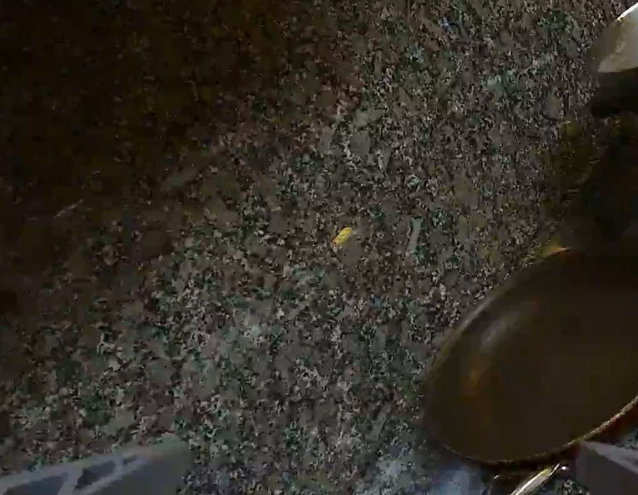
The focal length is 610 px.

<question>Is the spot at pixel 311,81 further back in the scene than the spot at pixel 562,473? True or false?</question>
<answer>True</answer>
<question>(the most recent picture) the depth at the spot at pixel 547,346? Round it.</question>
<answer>18 inches</answer>
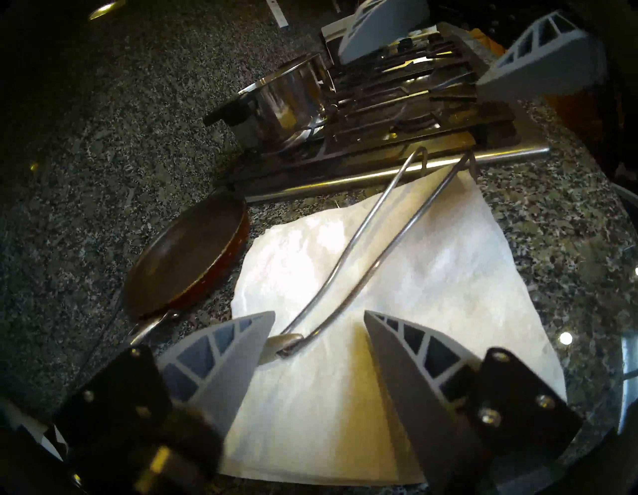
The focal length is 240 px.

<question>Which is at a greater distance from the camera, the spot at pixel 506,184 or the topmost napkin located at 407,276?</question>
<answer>The spot at pixel 506,184</answer>
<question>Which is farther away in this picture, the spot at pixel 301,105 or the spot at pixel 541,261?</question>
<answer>The spot at pixel 301,105</answer>
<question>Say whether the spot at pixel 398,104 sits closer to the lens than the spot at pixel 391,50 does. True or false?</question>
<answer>True</answer>
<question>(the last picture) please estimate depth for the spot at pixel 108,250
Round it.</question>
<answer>13 inches</answer>
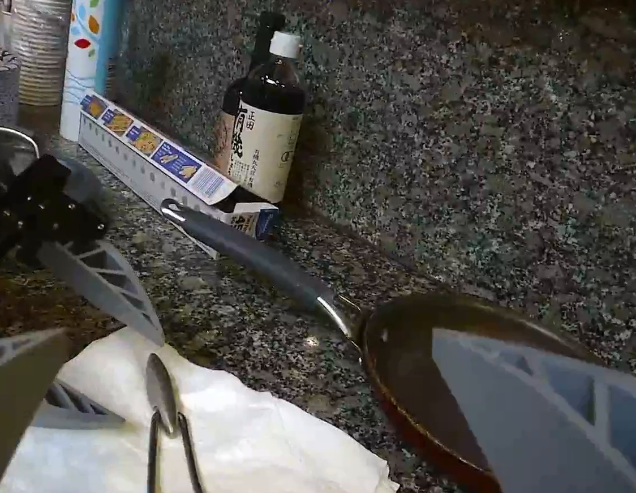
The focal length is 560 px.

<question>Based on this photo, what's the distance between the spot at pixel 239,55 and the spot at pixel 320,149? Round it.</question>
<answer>7 inches</answer>
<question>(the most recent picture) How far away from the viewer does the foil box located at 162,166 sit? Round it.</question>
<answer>21 inches</answer>
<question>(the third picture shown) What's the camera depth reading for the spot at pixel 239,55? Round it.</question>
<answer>28 inches</answer>
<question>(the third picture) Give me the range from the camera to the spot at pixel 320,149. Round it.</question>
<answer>26 inches</answer>
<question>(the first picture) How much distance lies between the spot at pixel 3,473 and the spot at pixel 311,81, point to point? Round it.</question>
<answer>15 inches</answer>
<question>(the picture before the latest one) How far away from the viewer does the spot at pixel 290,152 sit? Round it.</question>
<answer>15 inches</answer>
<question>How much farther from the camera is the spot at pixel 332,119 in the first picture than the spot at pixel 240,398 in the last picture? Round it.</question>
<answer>9 inches</answer>
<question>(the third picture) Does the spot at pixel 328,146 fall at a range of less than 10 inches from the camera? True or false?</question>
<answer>False</answer>
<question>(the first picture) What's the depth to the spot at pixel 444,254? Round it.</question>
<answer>22 inches</answer>
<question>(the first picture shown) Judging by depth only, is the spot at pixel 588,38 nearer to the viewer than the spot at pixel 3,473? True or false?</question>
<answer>False</answer>
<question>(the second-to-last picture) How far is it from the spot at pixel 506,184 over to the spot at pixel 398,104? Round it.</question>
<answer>9 inches</answer>
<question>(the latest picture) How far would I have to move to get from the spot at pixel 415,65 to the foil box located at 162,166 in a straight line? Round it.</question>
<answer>11 inches</answer>
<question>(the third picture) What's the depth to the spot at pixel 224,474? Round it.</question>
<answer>10 inches</answer>
